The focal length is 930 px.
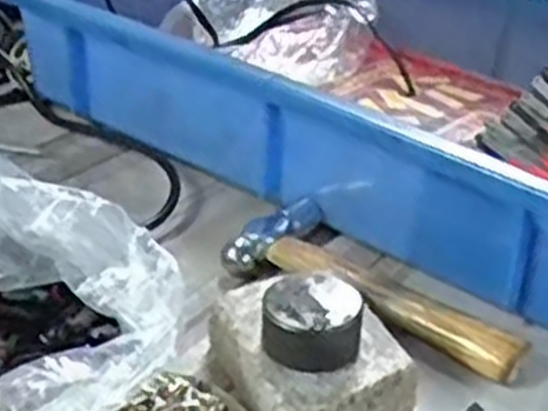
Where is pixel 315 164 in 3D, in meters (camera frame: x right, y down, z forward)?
(0.021, -0.021, 0.471)

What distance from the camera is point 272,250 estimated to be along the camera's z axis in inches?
17.79

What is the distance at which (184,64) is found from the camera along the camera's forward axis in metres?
0.501

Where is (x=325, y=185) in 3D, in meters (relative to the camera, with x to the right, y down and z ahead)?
(0.026, -0.010, 0.474)

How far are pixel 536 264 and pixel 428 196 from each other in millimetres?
59

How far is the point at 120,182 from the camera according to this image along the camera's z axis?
1.740 feet

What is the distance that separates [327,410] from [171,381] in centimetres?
6.1

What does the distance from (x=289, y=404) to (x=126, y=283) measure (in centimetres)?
8.4

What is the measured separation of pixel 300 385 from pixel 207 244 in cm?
14.9

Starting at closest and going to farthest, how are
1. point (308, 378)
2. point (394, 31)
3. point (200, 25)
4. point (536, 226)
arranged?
point (308, 378)
point (536, 226)
point (200, 25)
point (394, 31)

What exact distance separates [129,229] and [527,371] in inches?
7.05

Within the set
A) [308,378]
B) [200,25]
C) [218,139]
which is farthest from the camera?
[200,25]

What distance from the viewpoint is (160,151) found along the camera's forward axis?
0.547 metres

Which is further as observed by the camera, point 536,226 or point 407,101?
point 407,101

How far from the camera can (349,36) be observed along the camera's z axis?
27.72 inches

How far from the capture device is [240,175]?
0.513 m

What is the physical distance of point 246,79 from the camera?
472 mm

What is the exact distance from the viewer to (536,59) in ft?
2.165

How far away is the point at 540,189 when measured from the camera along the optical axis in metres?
0.384

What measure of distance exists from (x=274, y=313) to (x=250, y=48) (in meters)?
0.345

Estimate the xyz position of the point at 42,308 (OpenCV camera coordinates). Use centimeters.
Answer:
(-9.3, 4.2, 39.0)

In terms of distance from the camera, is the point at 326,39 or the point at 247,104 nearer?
the point at 247,104

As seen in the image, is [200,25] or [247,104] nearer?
[247,104]
